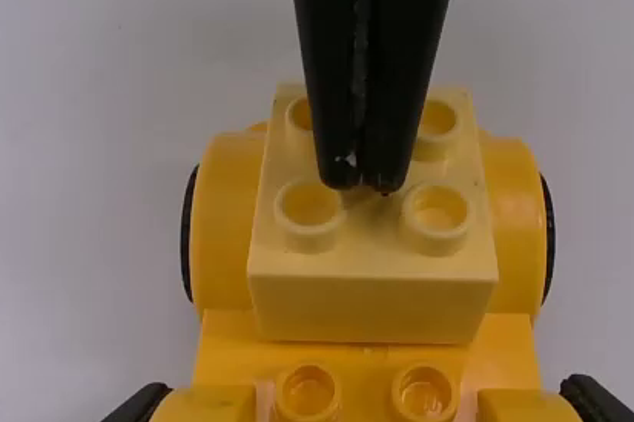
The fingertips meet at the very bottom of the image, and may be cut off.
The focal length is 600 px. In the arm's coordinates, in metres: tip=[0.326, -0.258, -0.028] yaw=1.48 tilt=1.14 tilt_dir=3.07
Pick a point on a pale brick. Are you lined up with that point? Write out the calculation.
Pale brick: at (373, 300)
Spot straight below the gripper: (366, 415)
Gap right in the image ≈ 0.001 m
Gap up in the image ≈ 0.007 m
Image right, in the arm's axes = (cos(yaw), sin(yaw)) = (cos(1.48), sin(1.48)) = (0.091, 0.996)
Image up, in the arm's axes = (-sin(yaw), cos(yaw)) = (-0.996, 0.091)
Move = gap right · image right + gap up · image up = 0.001 · (0.091, 0.996) + 0.007 · (-0.996, 0.091) = (-0.007, 0.002) m
Goal = tip + move = (0.326, -0.258) + (-0.007, 0.002) = (0.319, -0.256) m
Length of the move = √((-0.007)² + 0.002²) = 0.007 m
Lined up (within 0.02 m)? 0.007 < 0.02, so yes
